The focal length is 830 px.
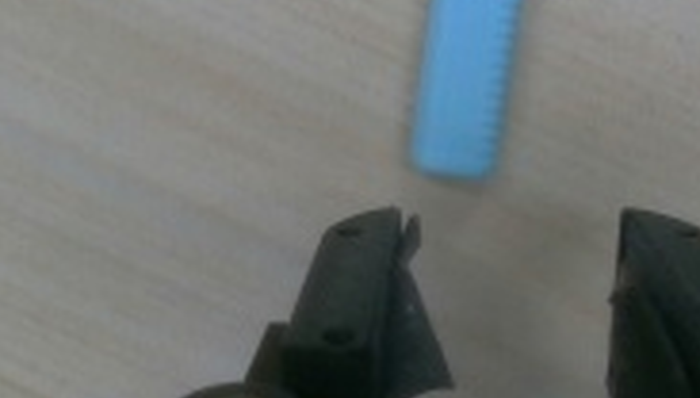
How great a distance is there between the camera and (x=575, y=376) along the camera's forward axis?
133 millimetres

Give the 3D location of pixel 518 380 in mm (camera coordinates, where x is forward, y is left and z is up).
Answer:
(135, -28, -30)

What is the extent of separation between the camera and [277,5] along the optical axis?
4.99 inches

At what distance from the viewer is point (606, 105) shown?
12.3cm

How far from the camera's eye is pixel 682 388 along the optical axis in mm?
74

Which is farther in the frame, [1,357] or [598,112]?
[1,357]

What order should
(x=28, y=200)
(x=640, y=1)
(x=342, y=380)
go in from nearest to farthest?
(x=342, y=380) → (x=640, y=1) → (x=28, y=200)

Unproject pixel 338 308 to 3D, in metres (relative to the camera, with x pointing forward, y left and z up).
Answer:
(0.078, 0.001, -0.010)

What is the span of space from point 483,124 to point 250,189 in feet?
0.127

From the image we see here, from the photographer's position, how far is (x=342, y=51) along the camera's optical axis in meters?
0.127

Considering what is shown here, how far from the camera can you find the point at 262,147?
13.2 centimetres

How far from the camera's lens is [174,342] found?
0.465ft

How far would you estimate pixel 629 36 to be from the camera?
120 millimetres

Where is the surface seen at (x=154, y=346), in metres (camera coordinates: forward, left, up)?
(0.142, 0.032, -0.025)

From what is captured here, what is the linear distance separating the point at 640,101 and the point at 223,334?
7.7cm

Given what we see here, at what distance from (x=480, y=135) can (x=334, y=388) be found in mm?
59

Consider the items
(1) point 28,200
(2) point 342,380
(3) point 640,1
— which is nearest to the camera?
(2) point 342,380

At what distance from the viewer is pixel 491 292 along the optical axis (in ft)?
0.433

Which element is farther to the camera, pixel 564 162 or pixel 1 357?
pixel 1 357

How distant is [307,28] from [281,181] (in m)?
0.024

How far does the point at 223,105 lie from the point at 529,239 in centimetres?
5.2

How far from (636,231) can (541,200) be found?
0.037 meters

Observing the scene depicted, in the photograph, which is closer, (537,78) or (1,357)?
(537,78)
